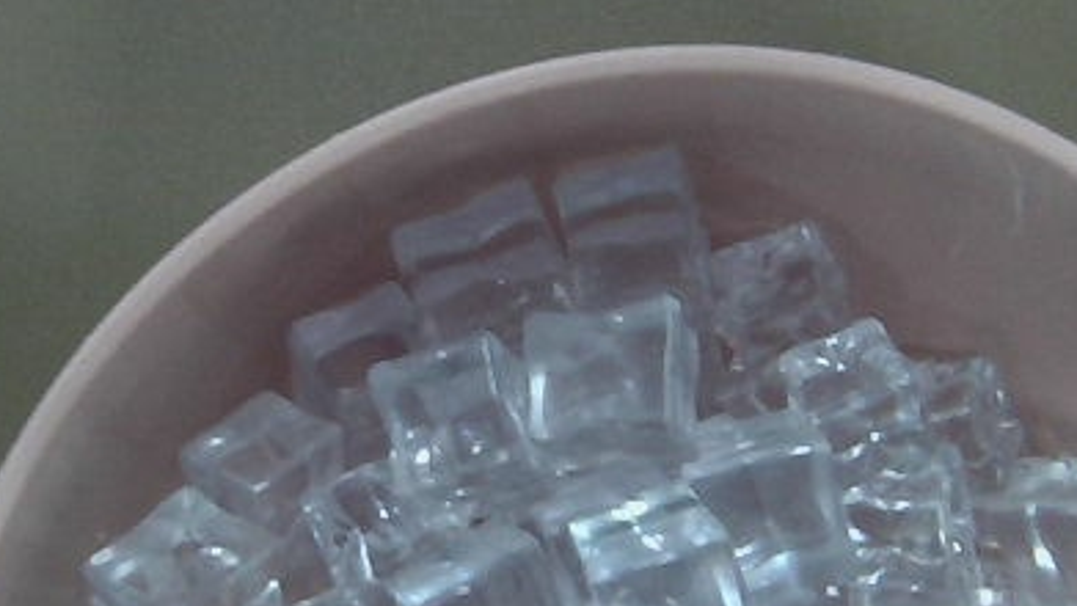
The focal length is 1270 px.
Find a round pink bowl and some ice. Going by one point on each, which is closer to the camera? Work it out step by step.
Round pink bowl: at (998, 243), depth ≈ 18.7 cm
Ice: at (268, 453), depth ≈ 21.7 cm
Compare the depths: 18.7 < 21.7
Closer to the camera: round pink bowl
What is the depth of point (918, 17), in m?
0.264
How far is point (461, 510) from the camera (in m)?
0.201
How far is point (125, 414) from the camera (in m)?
0.182
